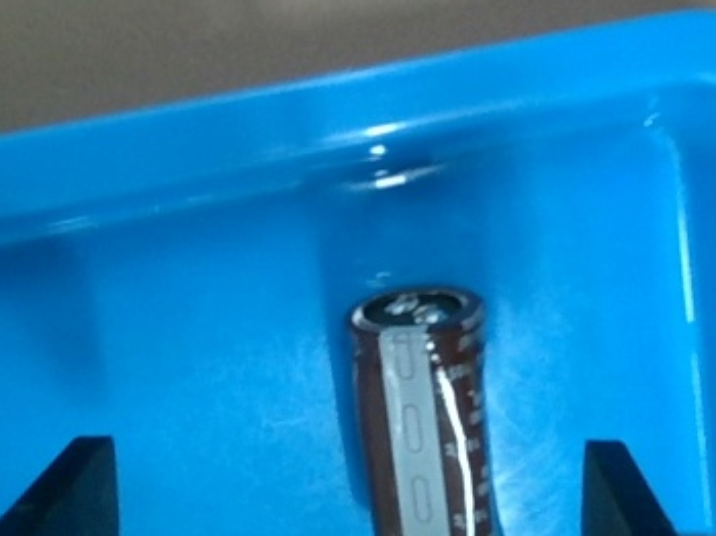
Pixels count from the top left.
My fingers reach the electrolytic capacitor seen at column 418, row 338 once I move 1.4 cm right, 3.3 cm up and 0.6 cm back.
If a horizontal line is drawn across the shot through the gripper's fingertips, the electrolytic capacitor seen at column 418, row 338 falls above it.
